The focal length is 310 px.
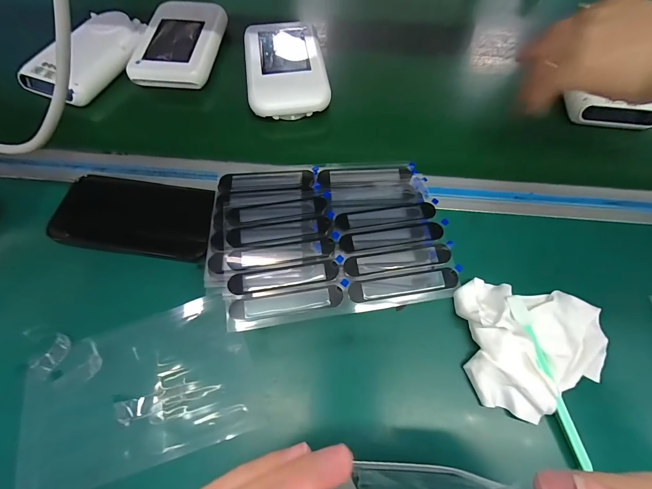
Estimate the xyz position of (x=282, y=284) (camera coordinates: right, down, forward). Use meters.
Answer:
(-0.032, 0.030, 0.228)

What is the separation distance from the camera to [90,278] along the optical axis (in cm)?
35.5

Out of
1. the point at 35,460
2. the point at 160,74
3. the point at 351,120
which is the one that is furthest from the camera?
the point at 351,120

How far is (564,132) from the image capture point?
0.54 m

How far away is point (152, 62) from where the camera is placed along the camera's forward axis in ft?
1.22

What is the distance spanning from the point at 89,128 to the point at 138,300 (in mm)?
226

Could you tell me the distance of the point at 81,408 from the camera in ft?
0.76

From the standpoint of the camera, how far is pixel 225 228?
24.6 cm

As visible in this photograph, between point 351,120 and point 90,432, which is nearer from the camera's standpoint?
point 90,432

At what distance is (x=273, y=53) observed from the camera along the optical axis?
1.228 ft

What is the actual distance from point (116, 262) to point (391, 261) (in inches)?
13.35

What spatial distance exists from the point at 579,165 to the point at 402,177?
1.454ft

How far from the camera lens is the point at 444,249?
9.26 inches

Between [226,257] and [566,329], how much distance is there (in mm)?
275

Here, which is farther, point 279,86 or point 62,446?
point 279,86

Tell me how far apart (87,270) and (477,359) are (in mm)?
404

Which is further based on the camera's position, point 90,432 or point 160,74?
point 160,74

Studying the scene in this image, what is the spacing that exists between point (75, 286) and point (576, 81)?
1.667ft

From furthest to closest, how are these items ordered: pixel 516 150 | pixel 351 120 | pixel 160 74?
pixel 351 120
pixel 516 150
pixel 160 74

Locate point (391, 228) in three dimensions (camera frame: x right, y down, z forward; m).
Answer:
(0.052, -0.012, 0.247)

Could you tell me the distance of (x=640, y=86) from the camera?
21.4 cm

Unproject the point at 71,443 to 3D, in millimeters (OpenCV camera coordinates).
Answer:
(-182, 143, 223)

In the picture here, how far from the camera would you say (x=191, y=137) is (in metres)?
0.50
